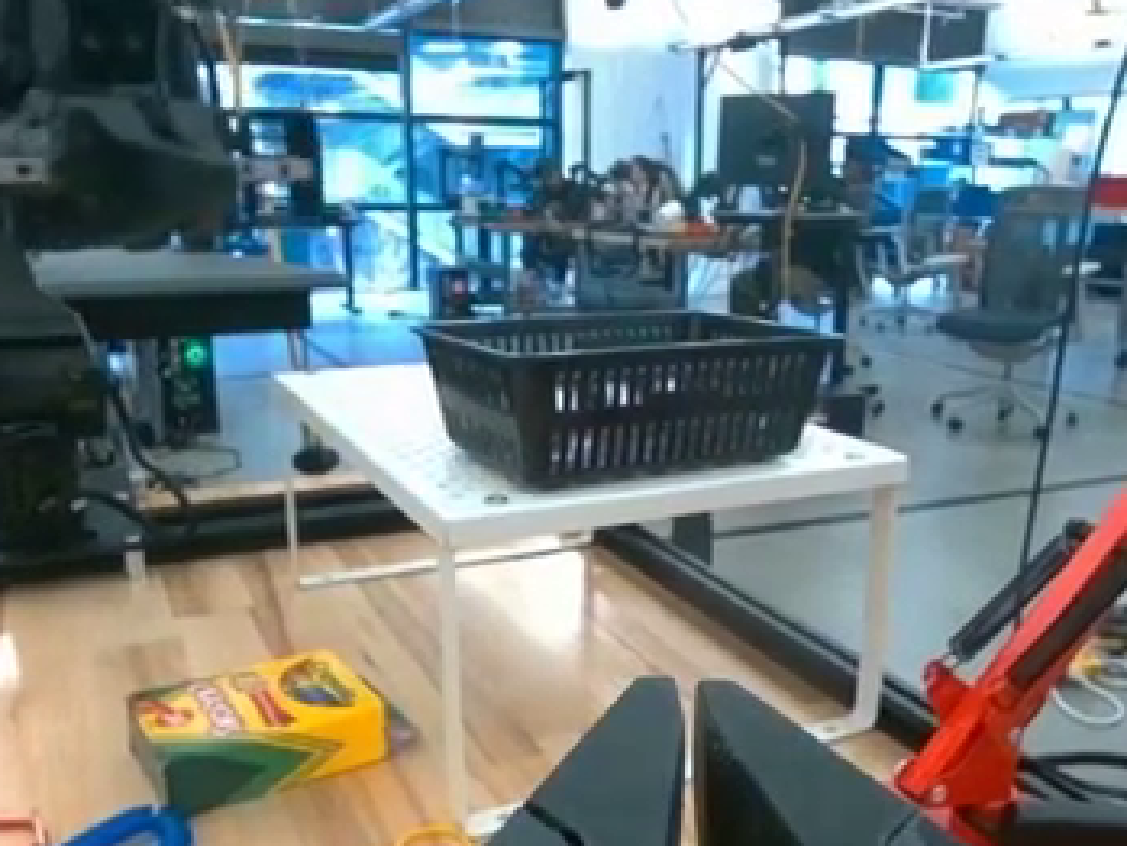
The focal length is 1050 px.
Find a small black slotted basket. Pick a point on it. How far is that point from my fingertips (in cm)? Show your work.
Where the fingertips would meet: at (707, 724), depth ≈ 10.9 cm
Small black slotted basket: at (586, 398), depth ≈ 38.2 cm
Ahead = object depth - fingertip depth = 38.2 - 10.9 = 27.3 cm
Right of the fingertips ≈ -1.8 cm
Down from the fingertips ≈ -7.2 cm
Straight-line distance = √(ahead² + right² + down²) = √(27.3² + (-1.8)² + (-7.2)²) = 28.3 cm
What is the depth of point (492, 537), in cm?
38.3
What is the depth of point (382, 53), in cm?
384.9
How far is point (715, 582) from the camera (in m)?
0.649
